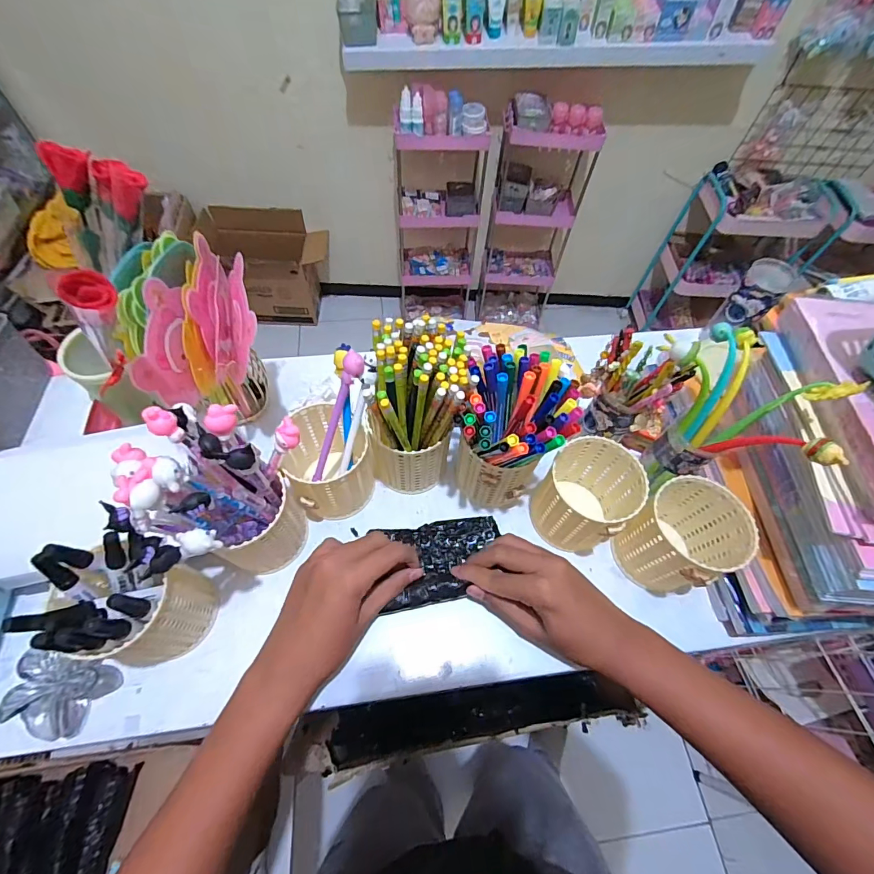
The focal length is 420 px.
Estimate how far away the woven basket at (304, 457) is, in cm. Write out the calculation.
Edge pixels: (327, 402), (327, 521)
Real span ≈ 12.1 cm
Span in the image = 521 - 402 = 119 px
Distance = focal length × real span / span in the image = 420 × 12.1 / 119 = 42.7 cm
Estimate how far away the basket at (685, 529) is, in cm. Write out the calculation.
Edge pixels: (638, 586), (732, 492)
Real span ≈ 12.8 cm
Span in the image = √((732 - 638)² + (586 - 492)²) = 133 px
Distance = focal length × real span / span in the image = 420 × 12.8 / 133 = 40.4 cm
